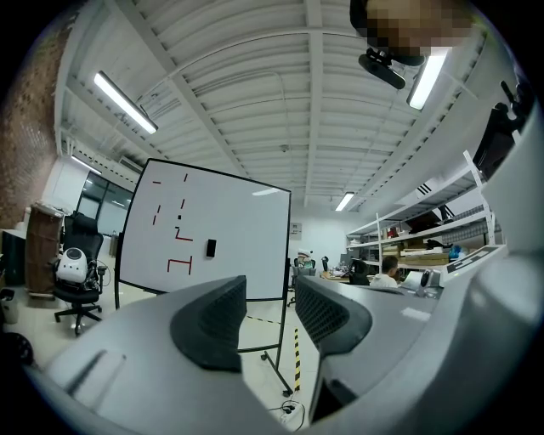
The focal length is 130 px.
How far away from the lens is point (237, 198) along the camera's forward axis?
92.8cm

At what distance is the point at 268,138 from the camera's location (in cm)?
197.5

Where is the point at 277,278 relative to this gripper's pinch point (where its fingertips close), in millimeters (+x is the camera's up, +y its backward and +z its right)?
(-425, -806, 36)

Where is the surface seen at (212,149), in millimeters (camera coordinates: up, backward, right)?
(1321, -2247, -1183)

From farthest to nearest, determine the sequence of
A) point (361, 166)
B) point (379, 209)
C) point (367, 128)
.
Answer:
point (379, 209) > point (361, 166) > point (367, 128)

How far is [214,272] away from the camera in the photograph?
29.87 inches

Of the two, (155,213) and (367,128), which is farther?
(367,128)

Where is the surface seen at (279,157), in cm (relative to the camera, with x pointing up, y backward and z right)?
(116.6, -244.3, 15.0)

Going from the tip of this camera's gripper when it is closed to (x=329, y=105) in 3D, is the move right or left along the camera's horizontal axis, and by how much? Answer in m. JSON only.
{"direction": "right", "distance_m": 0.740}

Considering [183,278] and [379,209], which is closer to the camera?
[183,278]

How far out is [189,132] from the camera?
179.3 cm

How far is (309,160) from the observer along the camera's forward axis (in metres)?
2.183

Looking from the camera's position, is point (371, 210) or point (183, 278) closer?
point (183, 278)

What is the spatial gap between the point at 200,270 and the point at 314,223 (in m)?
3.913

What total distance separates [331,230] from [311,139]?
319.4 centimetres

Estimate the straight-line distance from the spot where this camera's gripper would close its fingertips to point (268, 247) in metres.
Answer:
0.853

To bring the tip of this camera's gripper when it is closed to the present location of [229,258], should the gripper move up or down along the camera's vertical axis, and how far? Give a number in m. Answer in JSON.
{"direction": "down", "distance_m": 0.239}

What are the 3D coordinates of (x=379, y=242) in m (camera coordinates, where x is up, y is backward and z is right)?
(-0.536, -2.070, 2.126)

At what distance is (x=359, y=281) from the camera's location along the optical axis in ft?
3.524

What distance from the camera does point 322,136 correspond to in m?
1.806

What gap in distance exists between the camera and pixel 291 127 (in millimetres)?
1722

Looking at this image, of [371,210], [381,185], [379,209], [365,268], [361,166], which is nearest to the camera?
[365,268]

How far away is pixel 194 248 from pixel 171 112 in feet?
7.107

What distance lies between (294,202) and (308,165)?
2083 mm

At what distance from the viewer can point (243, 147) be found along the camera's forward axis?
2.220 metres

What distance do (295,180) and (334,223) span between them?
6.957 feet

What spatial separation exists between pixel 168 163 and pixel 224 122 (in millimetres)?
1397
